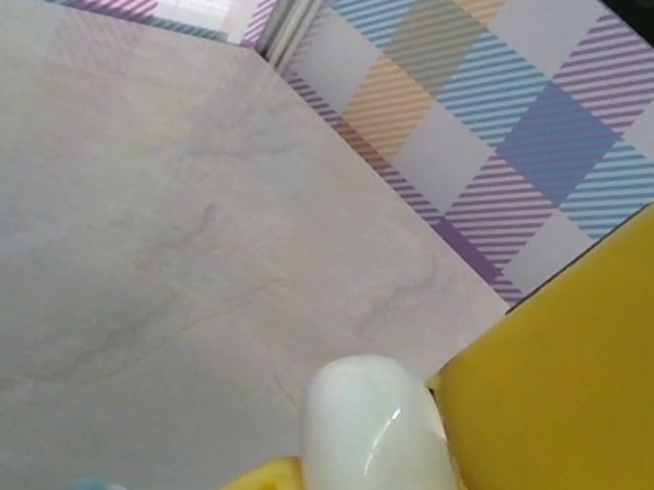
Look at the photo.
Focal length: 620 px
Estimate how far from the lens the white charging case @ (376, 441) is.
2.9 inches
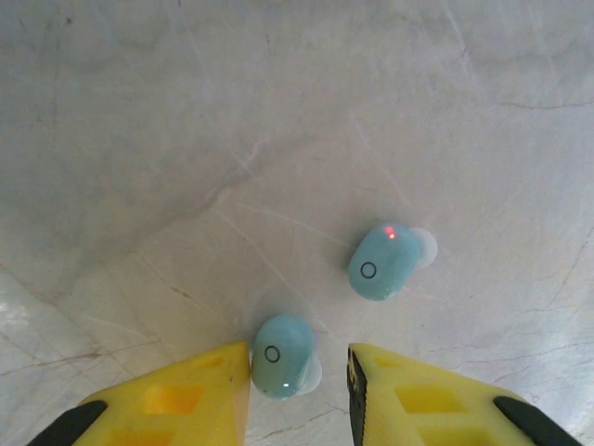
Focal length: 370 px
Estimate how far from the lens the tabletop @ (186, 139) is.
2.8 inches
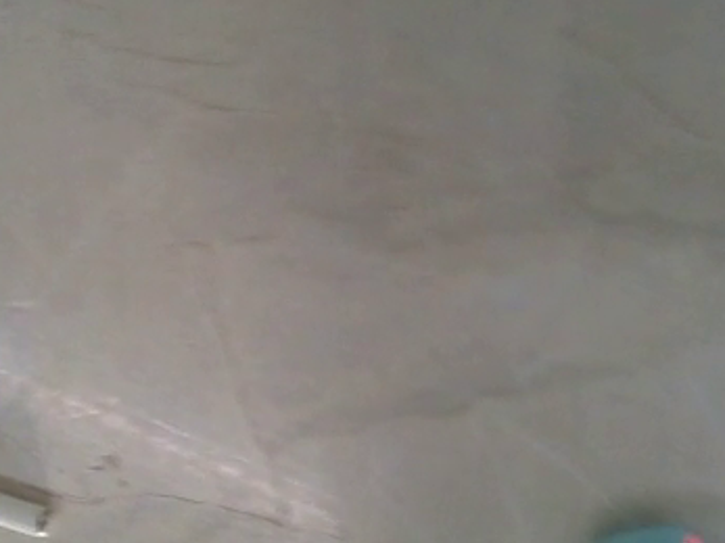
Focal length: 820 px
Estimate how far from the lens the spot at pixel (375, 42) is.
5.1 inches
